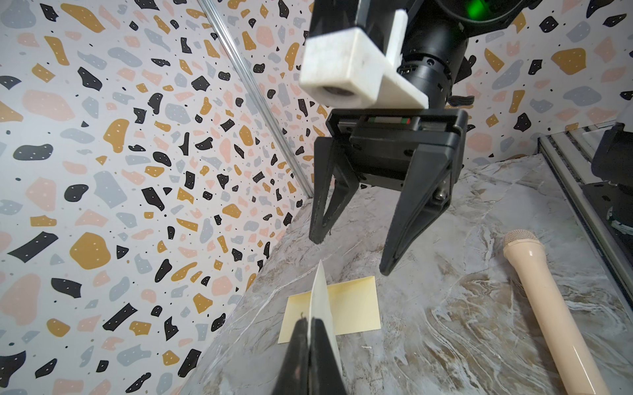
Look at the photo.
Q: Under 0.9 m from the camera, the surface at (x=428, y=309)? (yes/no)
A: Yes
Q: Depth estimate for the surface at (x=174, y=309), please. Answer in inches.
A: 21.0 in
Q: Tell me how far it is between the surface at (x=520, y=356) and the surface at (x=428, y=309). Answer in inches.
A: 4.6 in
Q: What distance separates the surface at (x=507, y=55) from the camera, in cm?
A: 50.6 cm
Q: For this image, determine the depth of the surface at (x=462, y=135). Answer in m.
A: 0.138 m
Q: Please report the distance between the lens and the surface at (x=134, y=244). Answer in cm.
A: 48.8 cm
